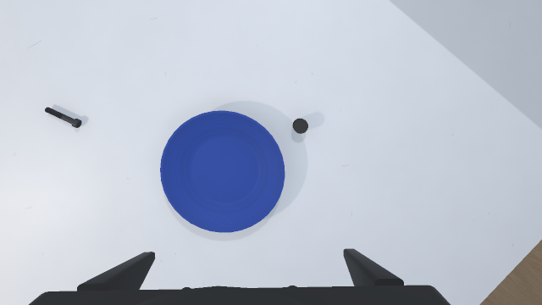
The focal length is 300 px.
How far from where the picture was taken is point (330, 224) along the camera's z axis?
45.1 cm

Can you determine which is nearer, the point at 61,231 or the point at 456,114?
the point at 456,114

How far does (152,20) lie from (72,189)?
27.0 centimetres

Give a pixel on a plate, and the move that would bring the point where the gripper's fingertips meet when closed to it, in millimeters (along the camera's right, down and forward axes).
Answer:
[222, 171], offset (-60, -22, 290)

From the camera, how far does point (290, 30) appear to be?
1.342 feet

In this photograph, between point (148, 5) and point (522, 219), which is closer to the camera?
point (148, 5)

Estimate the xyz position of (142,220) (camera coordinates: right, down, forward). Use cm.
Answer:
(-19.2, 10.2, 45.1)

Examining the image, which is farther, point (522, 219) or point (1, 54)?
point (522, 219)

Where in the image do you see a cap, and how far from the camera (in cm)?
[300,125], 41.1 cm

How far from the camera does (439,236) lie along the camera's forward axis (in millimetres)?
453

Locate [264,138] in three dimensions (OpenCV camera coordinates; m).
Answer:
(-0.009, -0.019, 0.412)

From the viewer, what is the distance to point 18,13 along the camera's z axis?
407mm

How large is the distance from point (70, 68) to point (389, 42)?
440 millimetres

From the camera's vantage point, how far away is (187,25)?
1.340 feet

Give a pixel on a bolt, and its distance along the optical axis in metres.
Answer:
(63,117), 0.418 metres

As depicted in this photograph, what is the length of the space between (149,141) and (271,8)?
0.823 ft

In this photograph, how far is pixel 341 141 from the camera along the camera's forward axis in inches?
17.00

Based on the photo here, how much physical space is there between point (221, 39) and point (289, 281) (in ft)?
1.216

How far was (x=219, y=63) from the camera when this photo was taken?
1.364ft

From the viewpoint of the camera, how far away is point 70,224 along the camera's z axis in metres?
0.452
